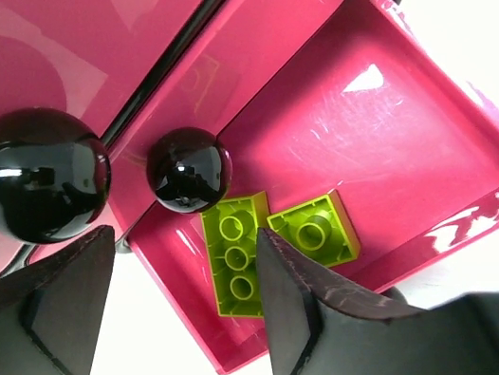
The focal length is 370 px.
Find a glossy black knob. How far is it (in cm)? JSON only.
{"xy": [38, 165], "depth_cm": 7.4}
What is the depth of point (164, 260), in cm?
22.0
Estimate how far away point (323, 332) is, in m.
0.07
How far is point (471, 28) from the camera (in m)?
0.16
